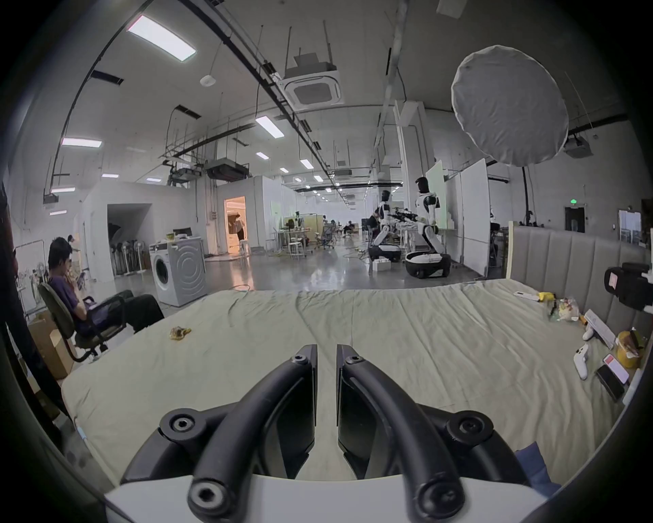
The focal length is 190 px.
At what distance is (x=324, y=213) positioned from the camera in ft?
24.27

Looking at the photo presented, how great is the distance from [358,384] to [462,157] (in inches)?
313.94

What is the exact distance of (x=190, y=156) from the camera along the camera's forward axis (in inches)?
209.56

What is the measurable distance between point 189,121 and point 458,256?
823.1 cm

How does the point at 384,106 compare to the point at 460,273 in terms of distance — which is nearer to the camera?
the point at 460,273

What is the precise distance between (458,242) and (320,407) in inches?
155.54

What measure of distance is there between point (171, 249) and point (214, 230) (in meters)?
5.62

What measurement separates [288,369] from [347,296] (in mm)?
926

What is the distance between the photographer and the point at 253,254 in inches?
254.66

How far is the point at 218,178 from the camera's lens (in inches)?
240.31

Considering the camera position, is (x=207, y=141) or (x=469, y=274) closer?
(x=469, y=274)

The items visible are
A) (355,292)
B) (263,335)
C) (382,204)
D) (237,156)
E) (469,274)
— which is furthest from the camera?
(237,156)

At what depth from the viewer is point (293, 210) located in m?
7.50

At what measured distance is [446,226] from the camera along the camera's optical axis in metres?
3.29

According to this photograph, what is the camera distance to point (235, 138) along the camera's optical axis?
18.939 feet

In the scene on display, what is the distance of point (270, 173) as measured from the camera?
7383mm

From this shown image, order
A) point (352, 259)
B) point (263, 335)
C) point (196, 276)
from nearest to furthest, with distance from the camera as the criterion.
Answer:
1. point (263, 335)
2. point (196, 276)
3. point (352, 259)

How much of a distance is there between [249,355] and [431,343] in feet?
1.83

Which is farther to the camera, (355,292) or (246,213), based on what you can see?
(246,213)

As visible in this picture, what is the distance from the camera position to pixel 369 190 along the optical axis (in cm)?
698.7

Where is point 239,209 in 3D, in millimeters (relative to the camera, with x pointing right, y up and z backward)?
(-3442, 2082, -7031)

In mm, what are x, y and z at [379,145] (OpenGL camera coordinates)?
(2028, 4467, -6382)

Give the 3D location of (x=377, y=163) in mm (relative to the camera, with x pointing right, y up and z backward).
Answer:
(2030, 3933, -6919)
